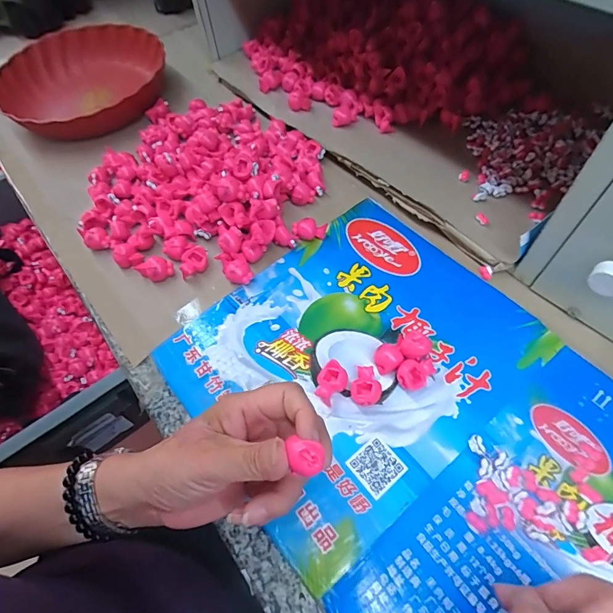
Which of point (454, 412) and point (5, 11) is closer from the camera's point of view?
point (454, 412)

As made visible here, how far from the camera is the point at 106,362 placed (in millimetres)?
560

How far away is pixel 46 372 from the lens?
21.42 inches

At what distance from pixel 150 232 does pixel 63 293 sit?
1.117ft

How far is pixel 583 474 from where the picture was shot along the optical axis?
11.17 inches

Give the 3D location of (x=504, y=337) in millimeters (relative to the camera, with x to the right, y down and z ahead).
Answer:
(180, 28, 346)

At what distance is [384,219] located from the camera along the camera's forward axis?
0.435 m

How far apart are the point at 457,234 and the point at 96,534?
0.403 meters

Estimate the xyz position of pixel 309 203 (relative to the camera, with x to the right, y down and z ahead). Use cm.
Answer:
(0.3, -12.1, 44.7)

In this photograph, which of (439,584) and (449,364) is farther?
(449,364)

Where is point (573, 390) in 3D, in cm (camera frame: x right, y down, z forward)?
(22.4, 7.0, 31.9)

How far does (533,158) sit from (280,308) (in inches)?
13.28

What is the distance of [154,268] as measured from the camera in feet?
1.259

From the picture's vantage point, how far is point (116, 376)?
0.431 metres

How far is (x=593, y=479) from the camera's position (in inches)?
11.10

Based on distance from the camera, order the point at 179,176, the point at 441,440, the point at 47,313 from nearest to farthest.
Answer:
the point at 441,440
the point at 179,176
the point at 47,313

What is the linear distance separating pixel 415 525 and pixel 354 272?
0.758 ft

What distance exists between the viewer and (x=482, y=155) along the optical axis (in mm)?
449

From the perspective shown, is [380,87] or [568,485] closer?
[568,485]

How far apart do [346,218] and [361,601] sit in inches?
13.77

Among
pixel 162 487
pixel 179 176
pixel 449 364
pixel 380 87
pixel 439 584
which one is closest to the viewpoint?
pixel 162 487

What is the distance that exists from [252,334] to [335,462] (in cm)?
13.8

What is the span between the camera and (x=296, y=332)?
36.3 centimetres
